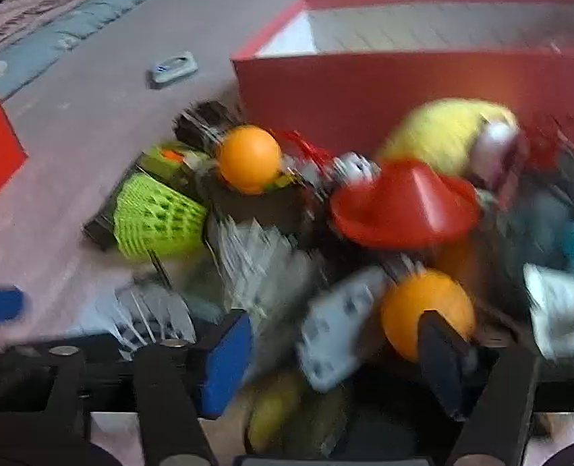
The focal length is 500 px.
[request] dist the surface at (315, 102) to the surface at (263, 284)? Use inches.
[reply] 6.9in
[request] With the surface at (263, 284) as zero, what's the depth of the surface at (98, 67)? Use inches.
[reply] 21.7in
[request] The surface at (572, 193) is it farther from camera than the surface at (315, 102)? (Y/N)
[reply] N
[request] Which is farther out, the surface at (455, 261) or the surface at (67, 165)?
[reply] The surface at (67, 165)
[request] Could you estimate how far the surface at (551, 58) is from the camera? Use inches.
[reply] 10.8in
